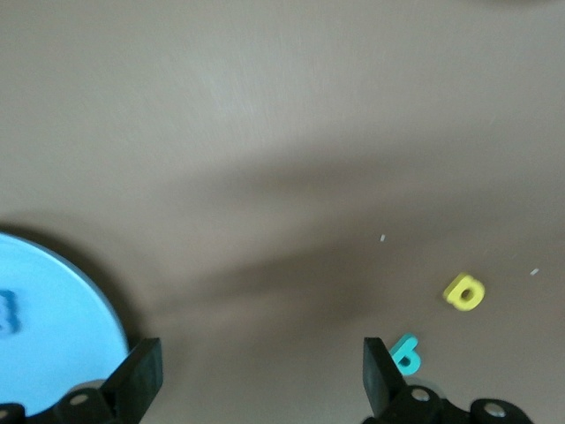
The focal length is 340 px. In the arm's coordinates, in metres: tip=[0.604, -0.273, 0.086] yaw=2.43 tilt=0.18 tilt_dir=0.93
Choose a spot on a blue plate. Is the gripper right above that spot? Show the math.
Blue plate: pixel (62, 331)
Going straight down, the gripper lands at: (269, 265)
Error right in the image ≈ -0.159 m
Error up in the image ≈ -0.046 m
Image right, in the arm's axes = (cos(yaw), sin(yaw)) = (cos(2.43), sin(2.43)) = (-0.757, 0.653)
Image up, in the arm's axes = (-sin(yaw), cos(yaw)) = (-0.653, -0.757)
Move = error right × image right + error up × image up = -0.159 × (-0.757, 0.653) + (-0.046) × (-0.653, -0.757) = (0.150, -0.069) m
Goal = tip + move = (0.604, -0.273) + (0.150, -0.069) = (0.754, -0.342) m
Length of the move = √(0.150² + (-0.069)²) = 0.165 m
Lined up (within 0.02 m)? 0.165 ≥ 0.02, so no
